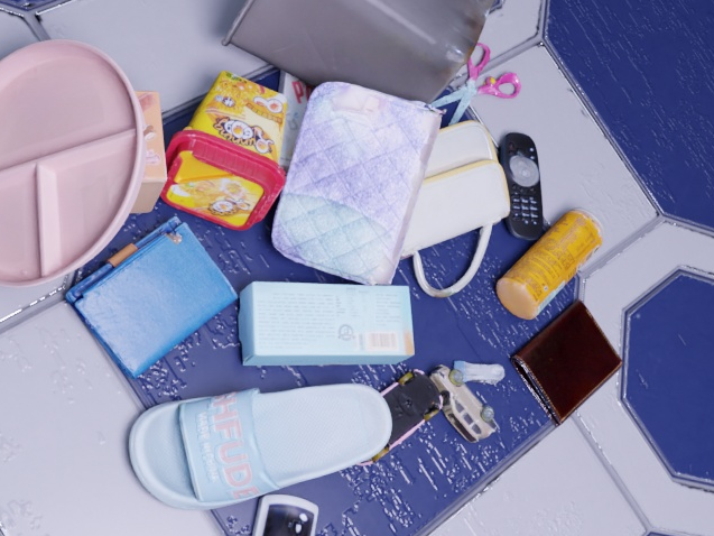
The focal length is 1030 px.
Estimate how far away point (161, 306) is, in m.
0.972
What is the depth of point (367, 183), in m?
1.014
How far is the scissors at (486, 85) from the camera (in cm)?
124.6
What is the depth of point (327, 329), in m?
1.022
